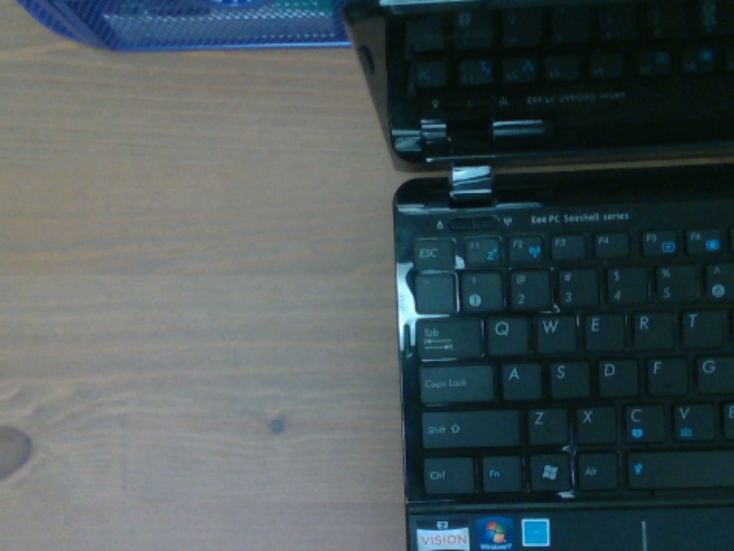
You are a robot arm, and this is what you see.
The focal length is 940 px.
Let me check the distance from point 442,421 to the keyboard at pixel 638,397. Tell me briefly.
2.7 inches
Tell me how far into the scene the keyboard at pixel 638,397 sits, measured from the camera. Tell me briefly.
That's 12.8 inches.
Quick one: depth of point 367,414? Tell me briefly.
14.5 inches from the camera.
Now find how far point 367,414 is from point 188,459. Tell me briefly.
I get 2.8 inches.
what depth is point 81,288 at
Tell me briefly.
Roughly 14.9 inches.
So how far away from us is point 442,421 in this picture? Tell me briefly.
Estimated at 12.9 inches.
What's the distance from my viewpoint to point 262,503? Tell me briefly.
The camera is 14.5 inches from point 262,503.
